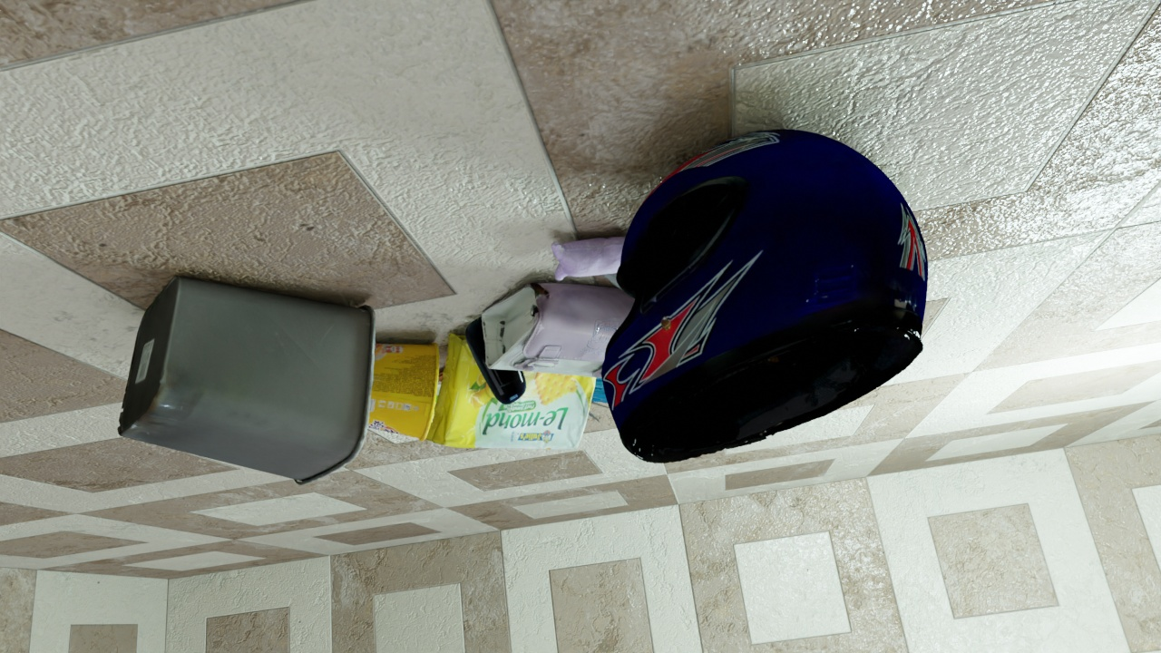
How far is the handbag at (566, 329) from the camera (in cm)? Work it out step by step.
Opposite edges: (480, 315), (621, 324)
Physical size ≈ 18.0 cm
Size in the image = sqrt((621 - 480)^2 + (324 - 315)^2) = 141 px
Focal length ≈ 830 px
Depth = focal length * physical size / size in the image = 830 * 18.0 / 141 = 106.0 cm
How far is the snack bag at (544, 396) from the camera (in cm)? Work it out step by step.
Opposite edges: (439, 387), (588, 419)
Physical size ≈ 21.7 cm
Size in the image = sqrt((588 - 439)^2 + (419 - 387)^2) = 152 px
Depth = focal length * physical size / size in the image = 830 * 21.7 / 152 = 118.5 cm
